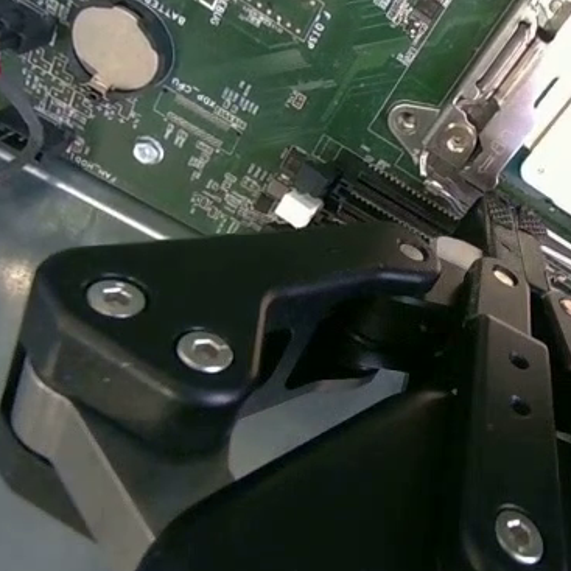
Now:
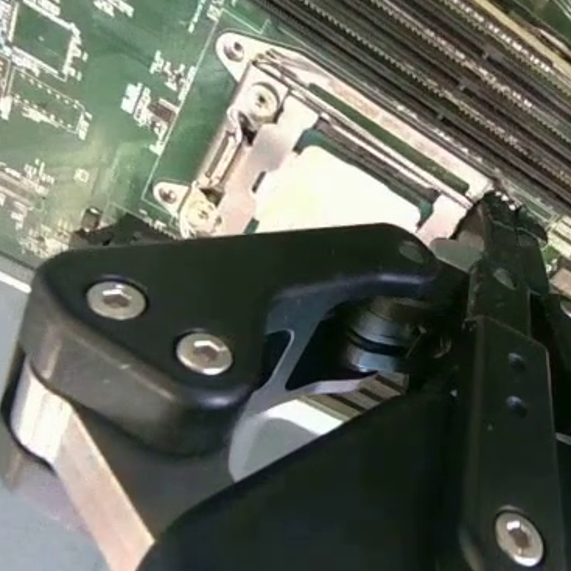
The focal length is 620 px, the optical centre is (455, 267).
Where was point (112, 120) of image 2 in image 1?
[357, 20]
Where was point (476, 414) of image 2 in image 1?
on the gripper
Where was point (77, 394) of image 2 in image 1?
on the gripper
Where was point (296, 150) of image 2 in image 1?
out of view
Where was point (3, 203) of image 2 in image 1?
[183, 144]
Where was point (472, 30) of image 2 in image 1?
out of view
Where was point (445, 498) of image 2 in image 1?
on the gripper
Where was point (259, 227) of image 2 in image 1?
[529, 157]
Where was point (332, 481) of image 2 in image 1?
on the gripper
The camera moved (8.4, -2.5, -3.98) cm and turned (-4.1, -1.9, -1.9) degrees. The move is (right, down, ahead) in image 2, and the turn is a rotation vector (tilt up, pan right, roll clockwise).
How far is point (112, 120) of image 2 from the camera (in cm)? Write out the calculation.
Same point in image 1: (357, 20)
Lens distortion: small
Without the rotation = (357, 20) rotated by (4.1, 1.9, 1.9) degrees = (384, -35)
Shift in x = 384 − 112 = 272 px
Pixels from centre = 384 − 455 = -71 px
Depth = (focal length × move right − pixels from centre × move ahead) / shift = (620 × 8.4 − (-71) × (-3.98)) / 272 = (5208 − 282.58) / 272 = 4925.42 / 272 = 18.1 cm
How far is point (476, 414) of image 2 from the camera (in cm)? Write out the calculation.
Same point in image 1: it moves with the camera, so can't triangulate
Depth ≈ 7.7 cm
